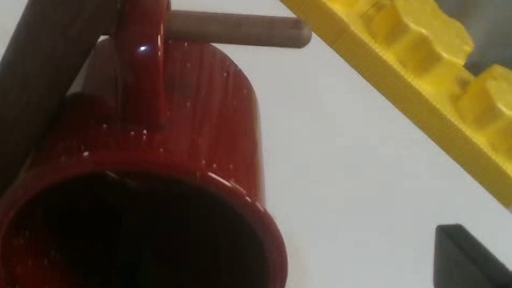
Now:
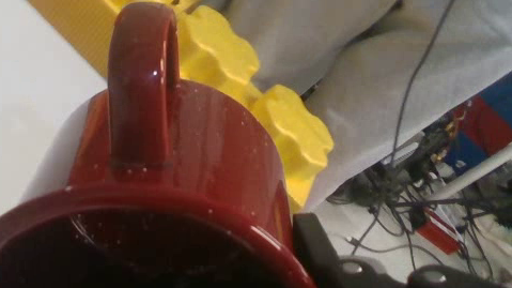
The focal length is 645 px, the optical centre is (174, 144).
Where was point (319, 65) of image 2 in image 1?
out of view
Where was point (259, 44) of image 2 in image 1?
[467, 25]
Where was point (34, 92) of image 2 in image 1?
[283, 67]
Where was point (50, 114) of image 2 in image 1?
[300, 87]
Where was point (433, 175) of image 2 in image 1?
out of view
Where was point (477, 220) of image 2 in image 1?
out of view
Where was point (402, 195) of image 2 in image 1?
out of view
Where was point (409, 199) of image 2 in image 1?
out of view
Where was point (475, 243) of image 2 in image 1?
out of view
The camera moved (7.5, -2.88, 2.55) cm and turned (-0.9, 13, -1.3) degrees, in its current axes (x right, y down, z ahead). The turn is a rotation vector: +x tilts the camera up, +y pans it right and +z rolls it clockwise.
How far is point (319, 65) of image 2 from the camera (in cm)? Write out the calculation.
Same point in image 1: out of view, so can't triangulate
Depth by eye ≈ 102.2 cm
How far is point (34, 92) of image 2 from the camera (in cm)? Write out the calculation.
Same point in image 1: (283, 67)
Lens distortion: small
With the camera's turn undone = (283, 67) rotated by (0.9, -13, 1.3) degrees = (137, 59)
Disparity in x = 137 − 34 = 103 px
Pixels from centre = 137 − 174 = -37 px
Depth = (focal length × move right − pixels from centre × move ahead) / disparity = (645 × 7.5 − (-37) × 2.55) / 103 = (4837.5 − (-94.35)) / 103 = 4931.85 / 103 = 47.9 cm
